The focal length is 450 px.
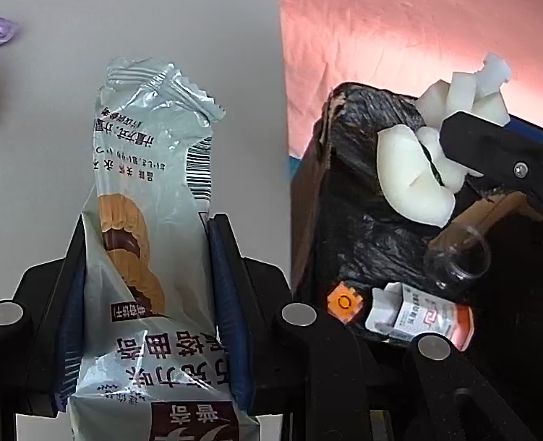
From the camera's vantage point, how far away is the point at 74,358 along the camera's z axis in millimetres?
79

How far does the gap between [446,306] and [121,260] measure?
1.759 ft

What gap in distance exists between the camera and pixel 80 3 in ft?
0.906

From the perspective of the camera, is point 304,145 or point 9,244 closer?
point 9,244

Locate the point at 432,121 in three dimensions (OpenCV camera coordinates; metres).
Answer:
(0.070, -0.038, 0.178)

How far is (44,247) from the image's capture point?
0.184m

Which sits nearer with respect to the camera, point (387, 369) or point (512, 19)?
point (387, 369)

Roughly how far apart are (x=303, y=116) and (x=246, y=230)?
0.870m

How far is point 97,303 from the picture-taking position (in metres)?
0.089

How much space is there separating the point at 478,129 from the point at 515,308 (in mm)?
448

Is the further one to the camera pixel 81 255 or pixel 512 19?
pixel 512 19

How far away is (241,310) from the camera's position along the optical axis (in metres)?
0.089

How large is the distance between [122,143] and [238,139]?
150 millimetres

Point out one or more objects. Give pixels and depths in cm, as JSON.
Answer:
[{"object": "silvery cookie wrapper", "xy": [154, 249], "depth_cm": 10.7}, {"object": "black-bagged trash bin", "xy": [371, 235], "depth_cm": 58.3}, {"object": "pink sheet", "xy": [407, 11], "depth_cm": 101.0}, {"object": "foam", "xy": [421, 170], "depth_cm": 16.9}]

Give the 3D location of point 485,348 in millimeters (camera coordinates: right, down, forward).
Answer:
(295, 181, 538)

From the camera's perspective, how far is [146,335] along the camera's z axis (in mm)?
87

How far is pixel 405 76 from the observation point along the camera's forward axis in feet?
3.225

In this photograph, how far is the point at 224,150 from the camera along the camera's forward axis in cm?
24.4
